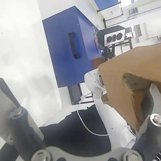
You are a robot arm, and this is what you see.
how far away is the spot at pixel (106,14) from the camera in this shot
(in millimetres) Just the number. 5675
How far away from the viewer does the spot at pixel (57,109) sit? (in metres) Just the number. 0.582
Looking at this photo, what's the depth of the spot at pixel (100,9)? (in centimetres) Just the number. 520.8
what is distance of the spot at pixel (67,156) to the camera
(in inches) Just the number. 2.4
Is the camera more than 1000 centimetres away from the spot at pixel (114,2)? no
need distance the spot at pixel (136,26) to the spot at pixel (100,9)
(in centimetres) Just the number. 247.0
